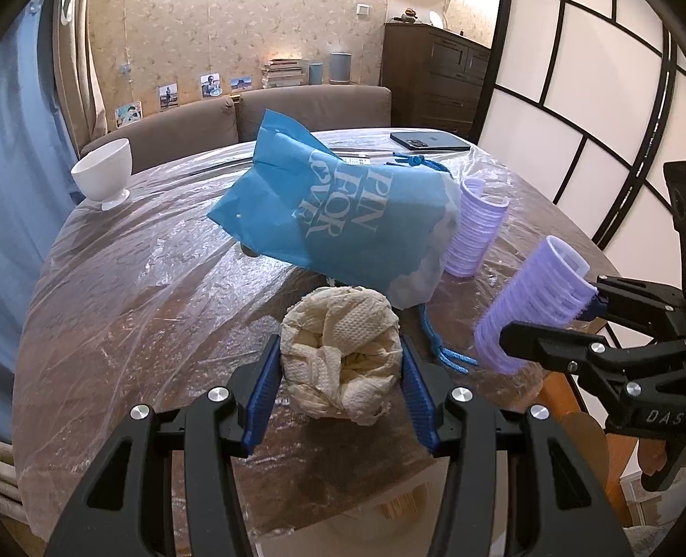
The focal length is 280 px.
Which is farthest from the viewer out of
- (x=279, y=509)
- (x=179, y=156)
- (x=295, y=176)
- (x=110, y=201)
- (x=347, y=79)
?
(x=347, y=79)

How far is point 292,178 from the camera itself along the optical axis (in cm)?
14.3

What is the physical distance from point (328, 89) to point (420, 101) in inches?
22.62

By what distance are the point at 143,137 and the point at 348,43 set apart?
138.2cm

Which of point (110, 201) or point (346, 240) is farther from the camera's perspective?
point (110, 201)

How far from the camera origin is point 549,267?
9.2 cm

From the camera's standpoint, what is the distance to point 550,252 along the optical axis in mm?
92

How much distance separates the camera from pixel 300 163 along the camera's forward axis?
0.456 ft

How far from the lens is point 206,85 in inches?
45.15

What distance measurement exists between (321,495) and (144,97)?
1830 millimetres

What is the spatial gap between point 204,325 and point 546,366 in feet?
0.609

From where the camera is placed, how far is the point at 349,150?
0.342 metres

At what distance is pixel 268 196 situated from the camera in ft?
0.490

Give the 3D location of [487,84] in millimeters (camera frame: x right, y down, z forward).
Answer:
(594, -792, 798)

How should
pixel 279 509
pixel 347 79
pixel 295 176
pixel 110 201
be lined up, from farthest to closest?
pixel 347 79 > pixel 110 201 > pixel 295 176 > pixel 279 509

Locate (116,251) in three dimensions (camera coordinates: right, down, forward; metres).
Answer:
(-0.209, -0.025, 0.189)

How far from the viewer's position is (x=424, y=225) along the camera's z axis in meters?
0.146

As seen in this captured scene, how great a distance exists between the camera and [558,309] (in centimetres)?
8.9

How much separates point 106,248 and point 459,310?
1.030ft

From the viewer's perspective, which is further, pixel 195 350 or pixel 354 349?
pixel 195 350

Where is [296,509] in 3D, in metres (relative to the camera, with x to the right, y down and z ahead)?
(-0.021, 0.108, 0.092)

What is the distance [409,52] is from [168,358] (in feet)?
6.189
